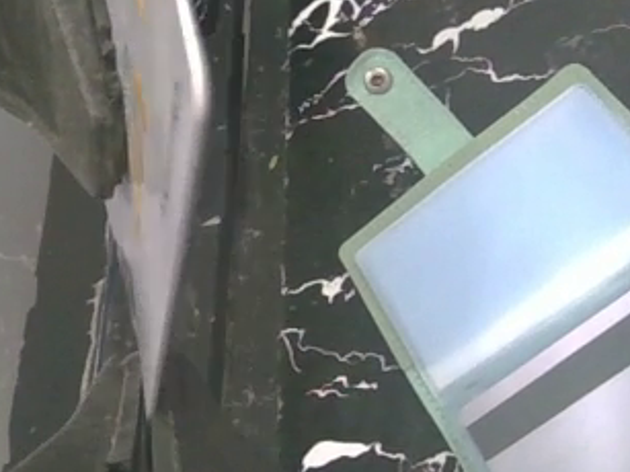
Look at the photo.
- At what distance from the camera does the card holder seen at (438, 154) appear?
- 337 mm
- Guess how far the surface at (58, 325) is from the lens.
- 421 mm
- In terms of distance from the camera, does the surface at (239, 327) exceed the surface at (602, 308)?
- yes
